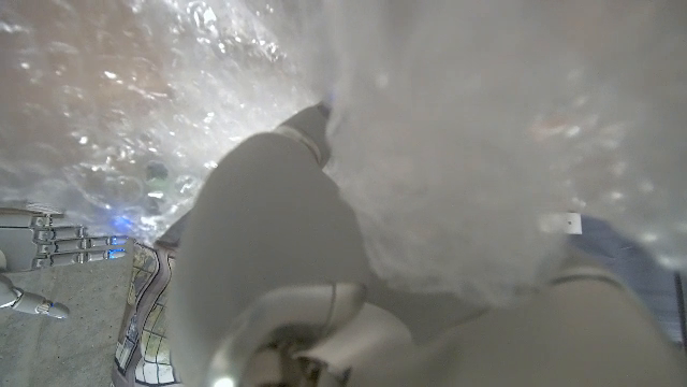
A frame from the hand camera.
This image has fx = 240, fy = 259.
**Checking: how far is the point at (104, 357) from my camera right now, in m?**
approx. 0.889 meters

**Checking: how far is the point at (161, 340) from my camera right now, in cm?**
approx. 76.1 centimeters

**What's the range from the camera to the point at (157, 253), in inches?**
approx. 35.3 inches

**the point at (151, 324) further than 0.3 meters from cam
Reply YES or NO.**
YES

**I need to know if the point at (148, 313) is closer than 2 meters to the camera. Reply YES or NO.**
YES

